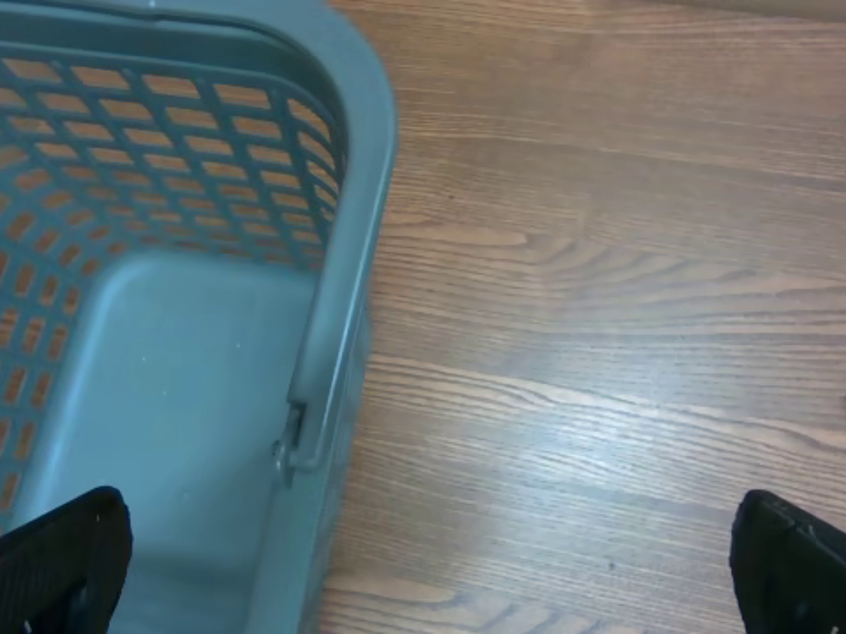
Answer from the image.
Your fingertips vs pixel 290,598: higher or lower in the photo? Higher.
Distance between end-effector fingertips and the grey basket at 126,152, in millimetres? 310mm.
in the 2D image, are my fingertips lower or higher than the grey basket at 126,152 Lower.
